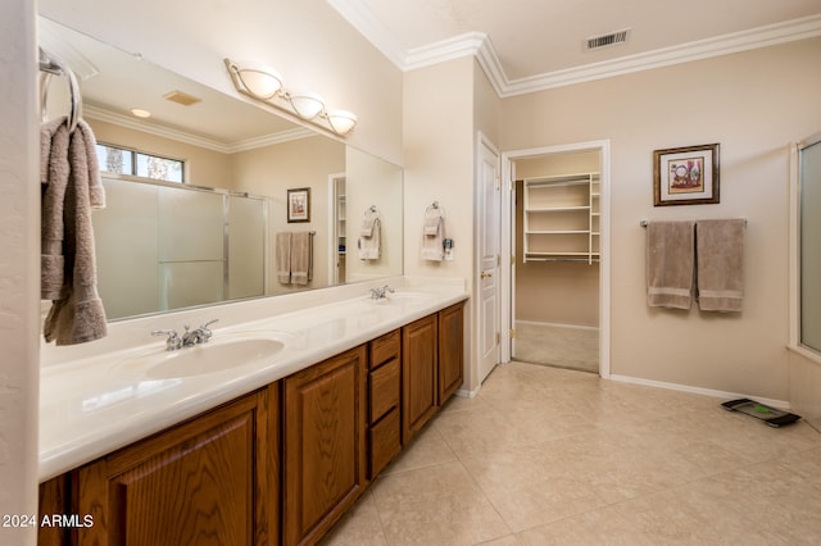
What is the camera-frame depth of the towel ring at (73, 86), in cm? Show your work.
Edge pixels: (40, 47), (77, 123)
Actual size across the view ~ 16.3 cm
Size in the image = sqrt((77 - 40)**2 + (123 - 47)**2) = 85 px
Focal length ~ 350 px
Distance = focal length * actual size / size in the image = 350 * 16.3 / 85 = 67.1 cm
